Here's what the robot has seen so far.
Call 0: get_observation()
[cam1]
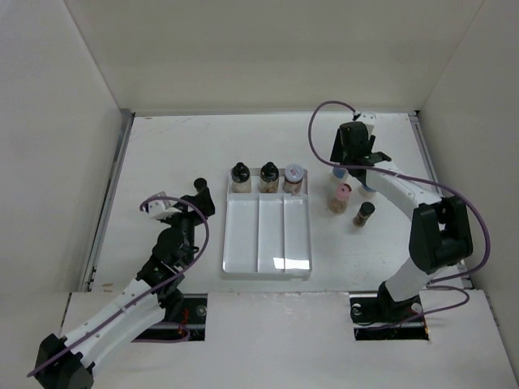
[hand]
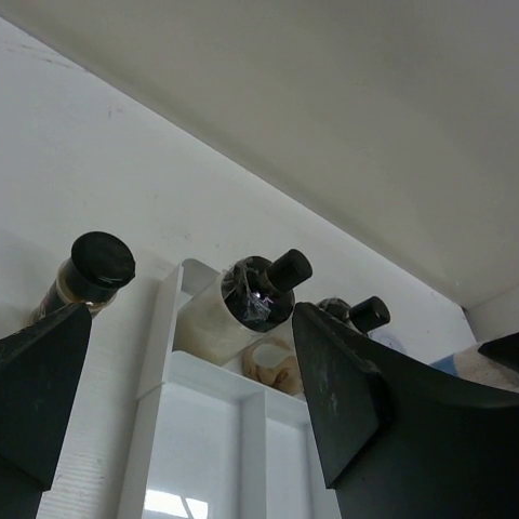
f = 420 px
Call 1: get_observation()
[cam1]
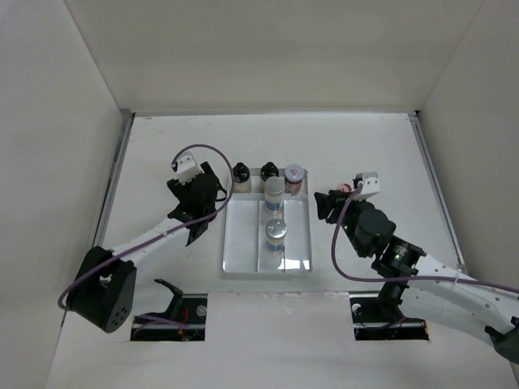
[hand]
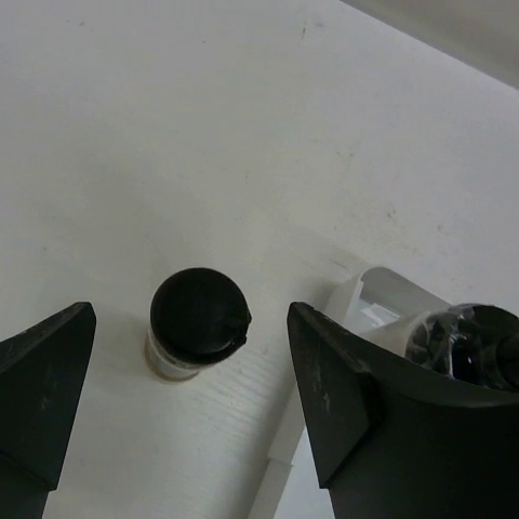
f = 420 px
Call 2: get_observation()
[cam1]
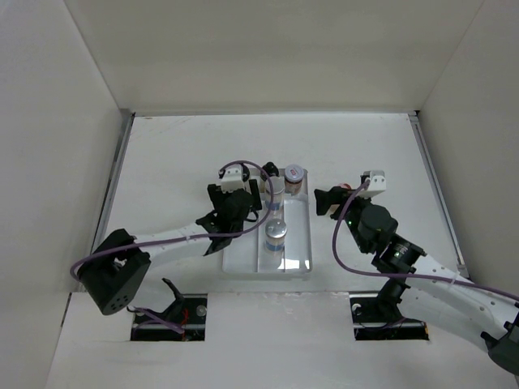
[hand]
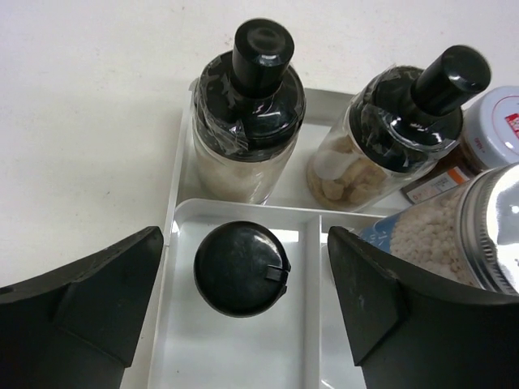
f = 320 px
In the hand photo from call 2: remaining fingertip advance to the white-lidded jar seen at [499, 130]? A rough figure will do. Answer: Approx. 7 cm.
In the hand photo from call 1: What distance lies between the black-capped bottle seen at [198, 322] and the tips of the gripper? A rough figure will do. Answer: 2 cm, roughly.
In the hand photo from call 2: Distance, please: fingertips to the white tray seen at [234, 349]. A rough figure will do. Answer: The gap is 11 cm.
